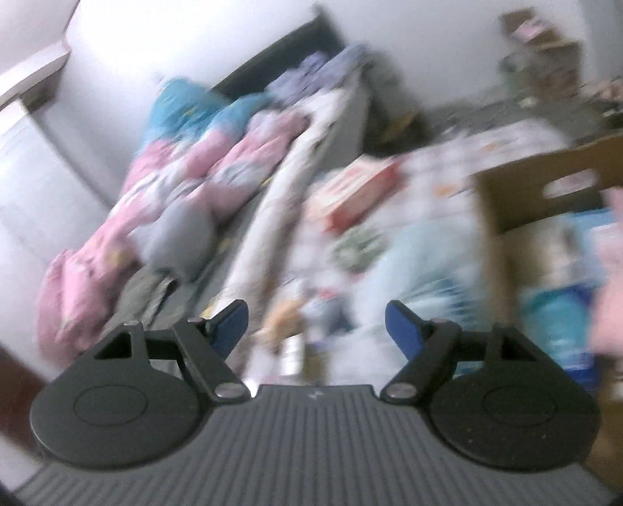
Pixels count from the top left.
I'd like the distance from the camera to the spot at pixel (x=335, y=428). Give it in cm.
4.8 cm
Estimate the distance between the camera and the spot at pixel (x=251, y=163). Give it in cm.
89.7 cm
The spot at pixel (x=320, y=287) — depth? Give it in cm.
48.9 cm
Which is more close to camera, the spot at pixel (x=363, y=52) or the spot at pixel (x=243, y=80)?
The spot at pixel (x=363, y=52)
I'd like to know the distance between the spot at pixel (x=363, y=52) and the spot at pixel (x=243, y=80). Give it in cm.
100.9 cm
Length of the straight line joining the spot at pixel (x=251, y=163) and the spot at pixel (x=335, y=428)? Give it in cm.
92.0 cm
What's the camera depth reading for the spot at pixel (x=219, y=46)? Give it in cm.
194.5 cm
